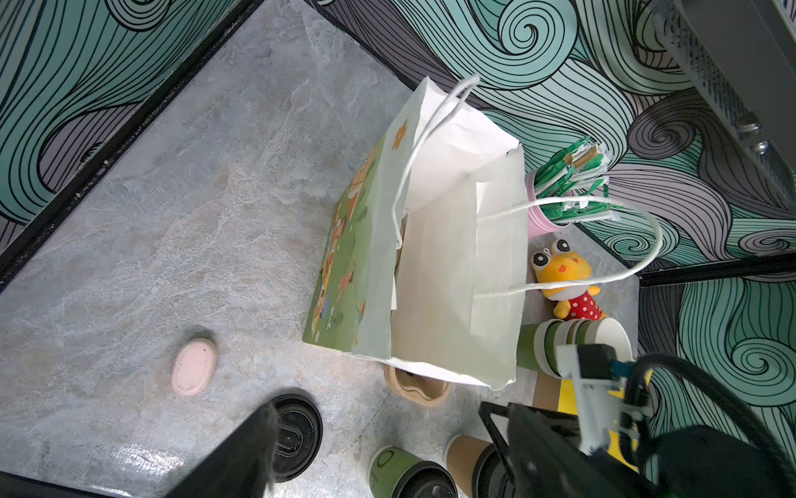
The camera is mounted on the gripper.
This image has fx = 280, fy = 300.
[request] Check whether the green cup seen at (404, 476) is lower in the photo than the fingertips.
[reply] yes
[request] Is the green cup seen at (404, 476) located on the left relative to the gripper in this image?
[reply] no
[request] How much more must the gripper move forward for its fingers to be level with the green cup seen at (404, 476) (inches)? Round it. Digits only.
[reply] 5
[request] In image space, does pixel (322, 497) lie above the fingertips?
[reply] no
